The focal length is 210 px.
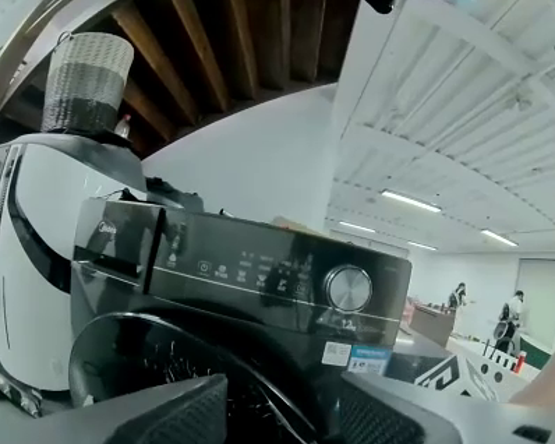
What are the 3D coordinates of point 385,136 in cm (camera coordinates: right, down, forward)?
(139.0, -117.6, 259.4)

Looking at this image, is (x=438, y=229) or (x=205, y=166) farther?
(x=438, y=229)

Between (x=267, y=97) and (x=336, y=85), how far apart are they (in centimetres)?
67.6

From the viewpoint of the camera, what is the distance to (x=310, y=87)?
1854 mm

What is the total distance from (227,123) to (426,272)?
6843 millimetres

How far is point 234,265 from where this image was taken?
10.82 inches

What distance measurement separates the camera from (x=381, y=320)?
258 mm

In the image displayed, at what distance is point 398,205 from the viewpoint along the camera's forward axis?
442.4cm

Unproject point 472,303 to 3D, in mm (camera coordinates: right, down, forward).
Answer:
(5464, 1988, 4266)

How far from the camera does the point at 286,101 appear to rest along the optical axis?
186.1 centimetres

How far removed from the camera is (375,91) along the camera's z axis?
1941 millimetres

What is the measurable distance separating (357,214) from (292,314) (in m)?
5.59

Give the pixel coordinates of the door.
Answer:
(187,359)

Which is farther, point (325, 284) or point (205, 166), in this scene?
point (205, 166)

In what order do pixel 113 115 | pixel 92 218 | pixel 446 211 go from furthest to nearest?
1. pixel 446 211
2. pixel 113 115
3. pixel 92 218

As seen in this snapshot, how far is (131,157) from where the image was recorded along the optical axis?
2.415 feet

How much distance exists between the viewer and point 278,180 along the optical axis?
6.009 feet

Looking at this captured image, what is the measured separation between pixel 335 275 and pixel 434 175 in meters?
3.73
